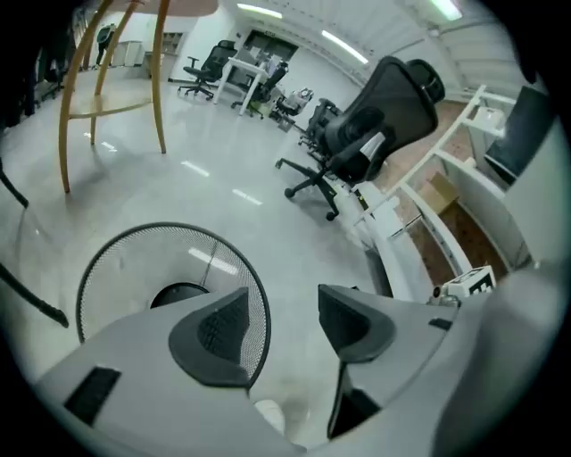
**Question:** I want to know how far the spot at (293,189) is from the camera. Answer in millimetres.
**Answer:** 832 mm.

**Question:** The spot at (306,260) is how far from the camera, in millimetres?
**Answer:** 620 mm.

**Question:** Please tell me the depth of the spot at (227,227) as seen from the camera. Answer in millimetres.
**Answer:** 501 mm.

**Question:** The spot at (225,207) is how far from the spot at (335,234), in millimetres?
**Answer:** 746 mm.

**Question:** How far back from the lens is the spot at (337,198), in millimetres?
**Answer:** 1474 mm.

